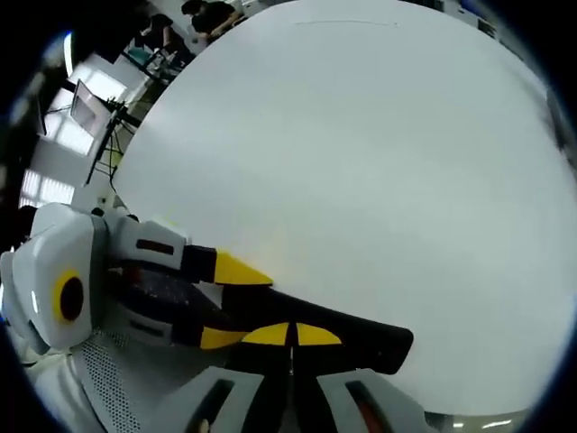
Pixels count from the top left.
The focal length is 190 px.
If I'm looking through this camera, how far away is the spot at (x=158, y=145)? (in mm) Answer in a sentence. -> The distance between the lens and the spot at (x=158, y=145) is 297 mm.
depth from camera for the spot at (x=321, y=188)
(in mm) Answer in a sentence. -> The z-distance from the camera to the spot at (x=321, y=188) is 154 mm.
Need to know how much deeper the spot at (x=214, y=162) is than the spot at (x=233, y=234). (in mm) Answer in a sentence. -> Relative to the camera, the spot at (x=214, y=162) is deeper than the spot at (x=233, y=234) by 32 mm.
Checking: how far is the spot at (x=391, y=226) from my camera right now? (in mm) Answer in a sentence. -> The distance between the lens and the spot at (x=391, y=226) is 128 mm.
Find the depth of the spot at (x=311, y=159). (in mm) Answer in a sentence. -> The range from the camera to the spot at (x=311, y=159) is 162 mm.
